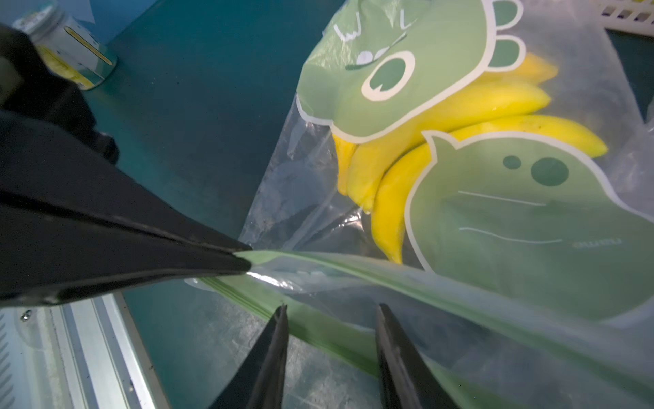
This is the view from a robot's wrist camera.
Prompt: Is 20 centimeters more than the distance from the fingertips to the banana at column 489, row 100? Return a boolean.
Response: true

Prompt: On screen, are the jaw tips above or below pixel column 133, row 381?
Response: above

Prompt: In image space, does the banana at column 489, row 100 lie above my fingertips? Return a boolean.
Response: true

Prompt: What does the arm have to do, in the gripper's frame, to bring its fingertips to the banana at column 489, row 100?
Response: 9.8 centimeters right; 7.5 centimeters up; 8.7 centimeters forward

